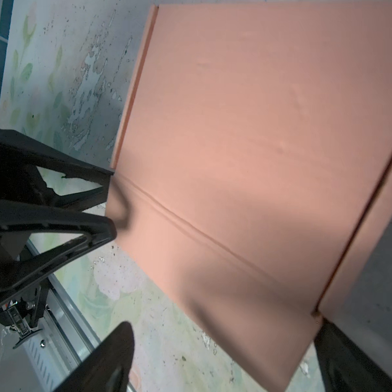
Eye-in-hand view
Along the direction of approach, how far does the box located at <275, 153> lie ahead of the tips?
2.6 cm
L/R offset to the box located at <275, 153> from the tips?
right 2.3 cm
